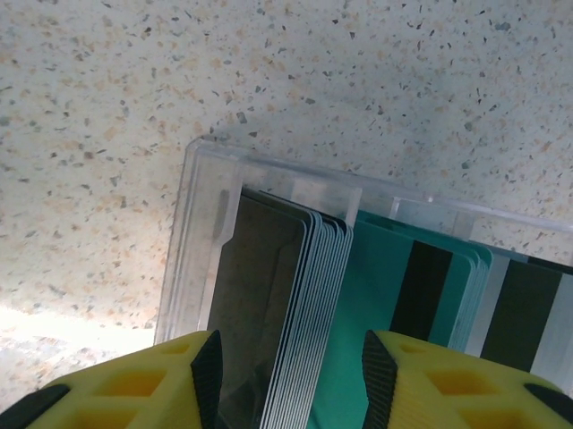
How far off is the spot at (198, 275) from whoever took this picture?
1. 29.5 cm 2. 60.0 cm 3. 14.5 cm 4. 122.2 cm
3
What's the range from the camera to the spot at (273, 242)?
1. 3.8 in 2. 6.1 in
1
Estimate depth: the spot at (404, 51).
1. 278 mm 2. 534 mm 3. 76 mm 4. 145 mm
4
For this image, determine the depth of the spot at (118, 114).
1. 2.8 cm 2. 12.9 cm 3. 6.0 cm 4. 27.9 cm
2
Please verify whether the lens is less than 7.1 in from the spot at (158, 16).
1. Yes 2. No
1
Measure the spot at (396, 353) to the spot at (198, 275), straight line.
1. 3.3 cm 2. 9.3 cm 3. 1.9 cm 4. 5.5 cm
2
